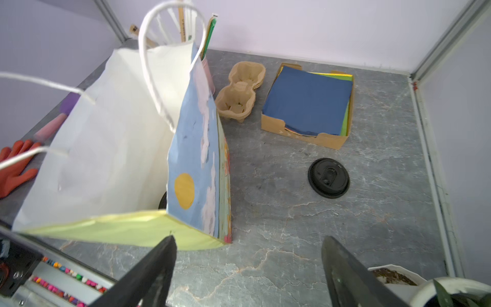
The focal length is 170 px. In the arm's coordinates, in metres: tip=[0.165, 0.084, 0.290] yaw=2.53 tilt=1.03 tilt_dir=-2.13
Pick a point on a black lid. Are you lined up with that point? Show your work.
Black lid: at (328, 174)
Going straight down, the gripper lands at: (258, 259)
Offset right in the picture ~ 0.162 m
Offset up in the picture ~ 0.152 m
Picture right, in the arm's axes = (cos(yaw), sin(yaw)) = (cos(2.53), sin(2.53)) = (-0.819, 0.574)
Picture up, in the arm's axes = (-sin(yaw), cos(yaw)) = (-0.574, -0.819)
Move = offset right * picture right + offset up * picture up = 0.162 * (-0.819, 0.574) + 0.152 * (-0.574, -0.819) = (-0.220, -0.031) m
New position = tip + move = (0.165, 0.084) + (-0.220, -0.031) = (-0.055, 0.053) m
Distance to move = sqrt((-0.220)**2 + (-0.031)**2) = 0.222 m
Lined up (within 0.02 m)? 0.222 >= 0.02, so no
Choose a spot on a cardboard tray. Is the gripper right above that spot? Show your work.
Cardboard tray: at (273, 125)
Going straight down, the gripper lands at: (258, 259)
Offset right in the picture ~ 0.050 m
Offset up in the picture ~ 0.275 m
Picture right, in the arm's axes = (cos(yaw), sin(yaw)) = (cos(2.53), sin(2.53)) = (-0.819, 0.574)
Picture up, in the arm's axes = (-sin(yaw), cos(yaw)) = (-0.574, -0.819)
Move = offset right * picture right + offset up * picture up = 0.050 * (-0.819, 0.574) + 0.275 * (-0.574, -0.819) = (-0.199, -0.197) m
New position = tip + move = (0.165, 0.084) + (-0.199, -0.197) = (-0.034, -0.113) m
Distance to move = sqrt((-0.199)**2 + (-0.197)**2) = 0.280 m
Lined up (within 0.02 m)? 0.280 >= 0.02, so no
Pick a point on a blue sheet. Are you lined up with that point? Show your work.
Blue sheet: at (307, 99)
Going straight down, the gripper lands at: (258, 259)
Offset right in the picture ~ 0.146 m
Offset up in the picture ~ 0.339 m
Picture right, in the arm's axes = (cos(yaw), sin(yaw)) = (cos(2.53), sin(2.53)) = (-0.819, 0.574)
Picture up, in the arm's axes = (-sin(yaw), cos(yaw)) = (-0.574, -0.819)
Move = offset right * picture right + offset up * picture up = 0.146 * (-0.819, 0.574) + 0.339 * (-0.574, -0.819) = (-0.314, -0.194) m
New position = tip + move = (0.165, 0.084) + (-0.314, -0.194) = (-0.149, -0.110) m
Distance to move = sqrt((-0.314)**2 + (-0.194)**2) = 0.369 m
Lined up (within 0.02 m)? 0.369 >= 0.02, so no
